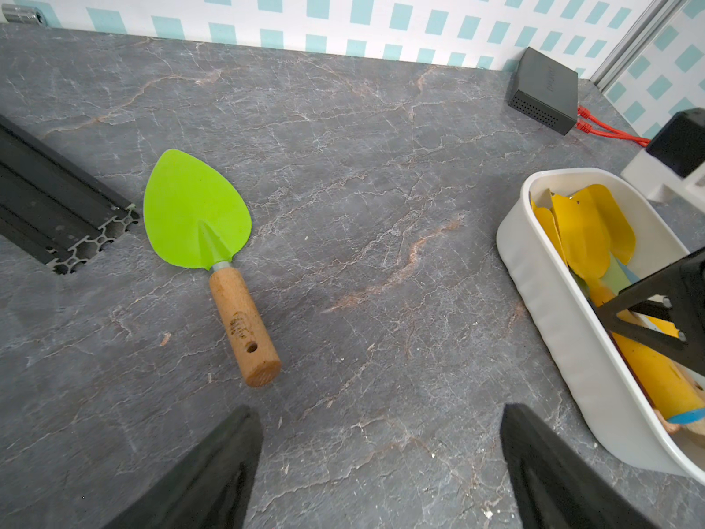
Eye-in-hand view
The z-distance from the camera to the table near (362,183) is thirty-one centimetres.
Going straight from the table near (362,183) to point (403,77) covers twenty-one centimetres.
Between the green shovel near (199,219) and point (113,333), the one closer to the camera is point (113,333).
